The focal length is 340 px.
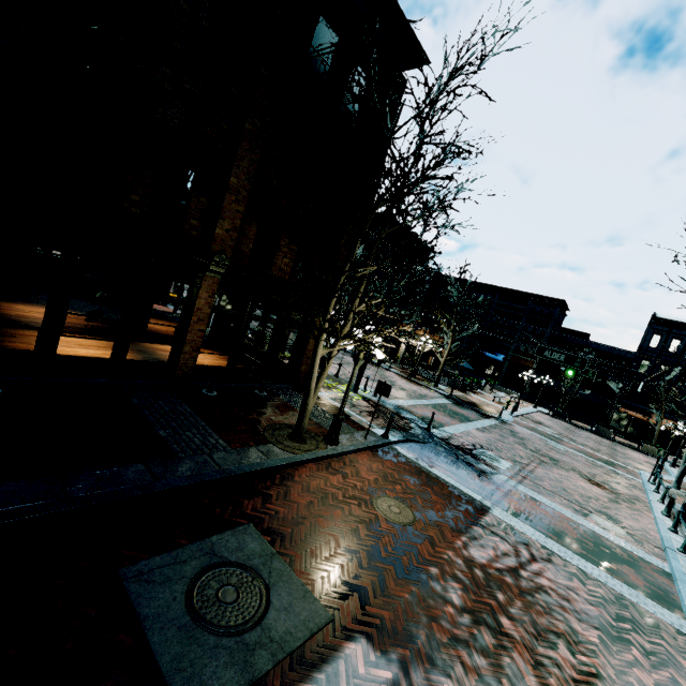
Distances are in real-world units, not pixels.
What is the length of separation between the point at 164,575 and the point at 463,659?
166 inches

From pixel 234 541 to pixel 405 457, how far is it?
6.96 m

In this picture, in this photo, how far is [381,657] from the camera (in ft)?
14.3

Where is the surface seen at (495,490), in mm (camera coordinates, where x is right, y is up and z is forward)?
(4885, -4713, 10969)

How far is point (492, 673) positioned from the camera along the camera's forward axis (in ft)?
15.3

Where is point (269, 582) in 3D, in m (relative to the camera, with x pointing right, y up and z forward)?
(-1.05, -3.42, 4.89)

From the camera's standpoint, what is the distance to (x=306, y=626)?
443 centimetres

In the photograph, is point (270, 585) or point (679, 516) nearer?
point (270, 585)

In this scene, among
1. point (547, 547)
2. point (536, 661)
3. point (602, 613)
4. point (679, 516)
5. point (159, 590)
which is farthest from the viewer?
point (679, 516)

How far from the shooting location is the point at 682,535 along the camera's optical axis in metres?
12.2

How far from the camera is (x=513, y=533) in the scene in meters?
8.65

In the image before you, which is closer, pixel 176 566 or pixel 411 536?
pixel 176 566

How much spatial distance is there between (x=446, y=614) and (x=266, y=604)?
2.89 meters

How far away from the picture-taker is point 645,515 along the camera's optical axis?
44.5ft

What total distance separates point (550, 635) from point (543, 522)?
186 inches

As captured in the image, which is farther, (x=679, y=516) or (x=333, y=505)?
(x=679, y=516)

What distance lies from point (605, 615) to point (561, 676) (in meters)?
2.59

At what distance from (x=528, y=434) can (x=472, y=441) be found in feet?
27.5

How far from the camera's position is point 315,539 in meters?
6.08

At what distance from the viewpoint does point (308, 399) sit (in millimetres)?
9242

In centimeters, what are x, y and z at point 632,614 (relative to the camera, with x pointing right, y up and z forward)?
(589, -552, 696)

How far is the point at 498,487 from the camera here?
1133cm

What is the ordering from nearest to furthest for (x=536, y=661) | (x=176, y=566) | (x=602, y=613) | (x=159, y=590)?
1. (x=159, y=590)
2. (x=176, y=566)
3. (x=536, y=661)
4. (x=602, y=613)
